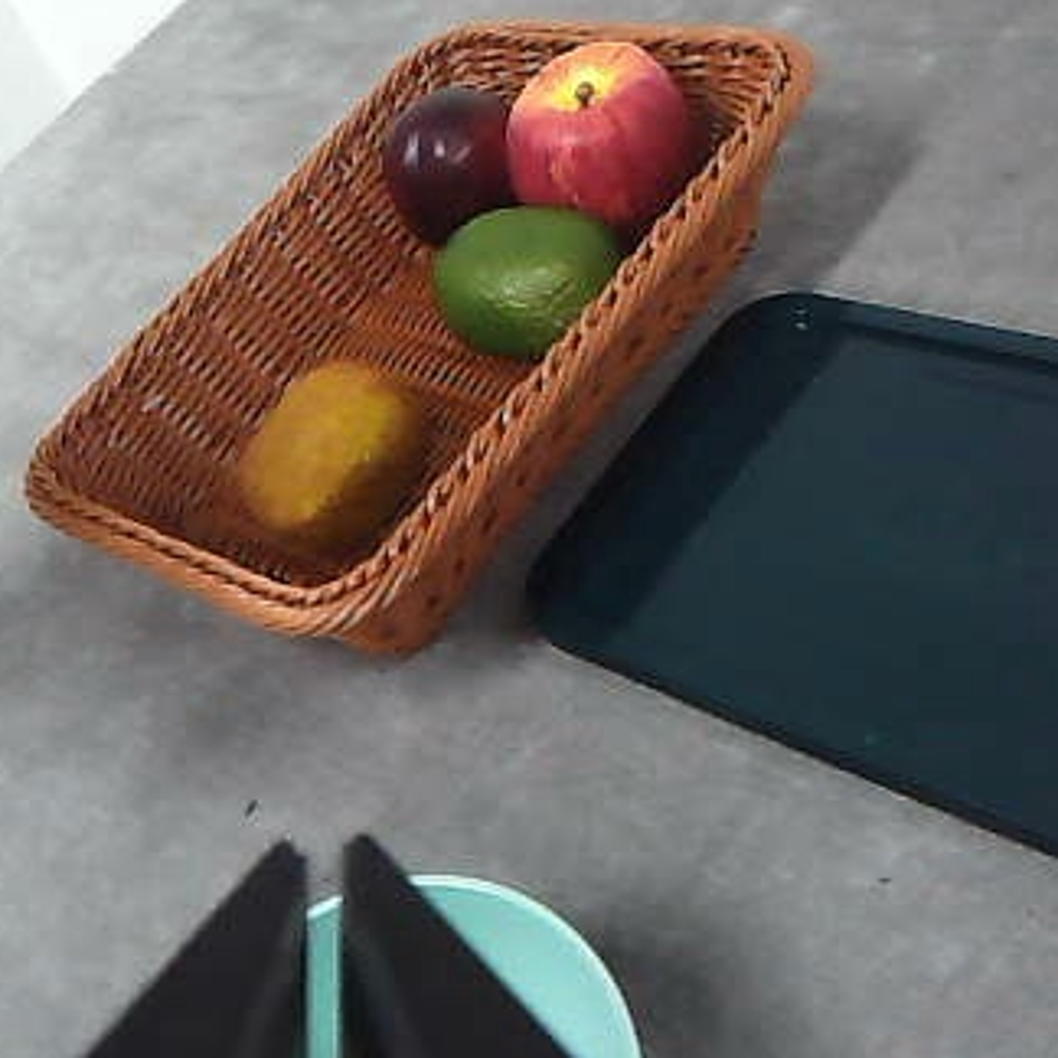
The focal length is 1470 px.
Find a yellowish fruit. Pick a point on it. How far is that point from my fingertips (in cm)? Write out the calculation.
Where the fingertips would meet: at (328, 888), depth: about 12.3 cm
Yellowish fruit: at (337, 452), depth: about 49.6 cm
Ahead = object depth - fingertip depth = 49.6 - 12.3 = 37.3 cm
Right of the fingertips: about 0.6 cm
Down from the fingertips: about -5.8 cm
Straight-line distance = sqrt(ahead^2 + right^2 + down^2) = sqrt(37.3^2 + 0.6^2 + (-5.8)^2) = 37.8 cm
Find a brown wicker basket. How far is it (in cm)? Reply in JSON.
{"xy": [230, 344], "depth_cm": 59.6}
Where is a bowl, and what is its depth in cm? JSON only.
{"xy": [586, 997], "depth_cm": 34.2}
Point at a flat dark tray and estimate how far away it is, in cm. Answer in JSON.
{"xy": [974, 573], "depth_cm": 42.4}
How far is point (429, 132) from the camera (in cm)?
57.6
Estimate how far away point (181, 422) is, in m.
0.589
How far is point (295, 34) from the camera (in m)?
0.845
